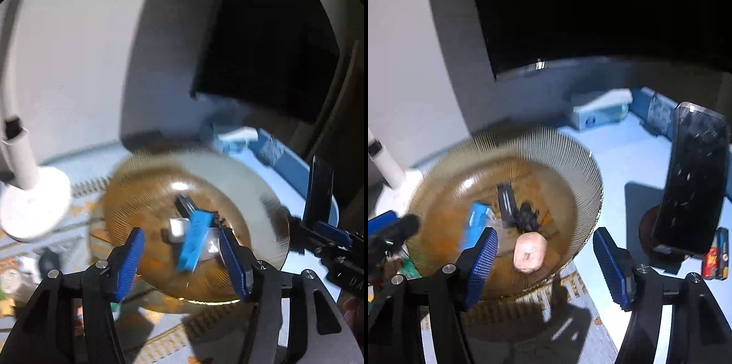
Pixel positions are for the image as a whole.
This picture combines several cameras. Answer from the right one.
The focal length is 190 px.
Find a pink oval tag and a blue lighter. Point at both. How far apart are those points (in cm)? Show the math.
Pink oval tag: at (529, 254), depth ≈ 21.5 cm
Blue lighter: at (477, 219), depth ≈ 23.6 cm
Gap in the image plane ≈ 7.9 cm
Depth gap = 23.6 - 21.5 = 2.1 cm
Straight-line distance = √(gap in the image plane² + depth gap²) = √(7.9² + 2.1²) = 8.2 cm
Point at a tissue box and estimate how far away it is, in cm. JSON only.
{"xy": [598, 110], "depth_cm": 37.6}
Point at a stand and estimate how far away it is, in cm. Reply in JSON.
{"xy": [692, 179], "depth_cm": 14.8}
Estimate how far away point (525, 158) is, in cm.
33.9
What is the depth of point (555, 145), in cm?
29.4
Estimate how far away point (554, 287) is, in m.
0.197
